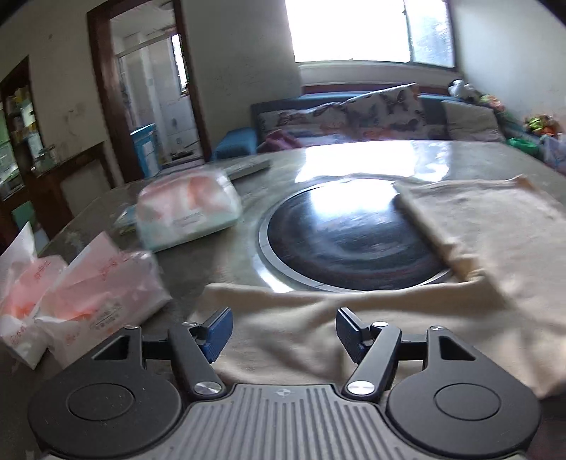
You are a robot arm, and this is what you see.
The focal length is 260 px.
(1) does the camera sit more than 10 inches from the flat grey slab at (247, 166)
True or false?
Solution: True.
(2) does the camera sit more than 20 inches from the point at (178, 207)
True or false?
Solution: False.
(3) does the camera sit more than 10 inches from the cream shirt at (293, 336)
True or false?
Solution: False.
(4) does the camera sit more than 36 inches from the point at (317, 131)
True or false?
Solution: True.
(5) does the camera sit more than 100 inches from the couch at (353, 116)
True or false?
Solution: False.
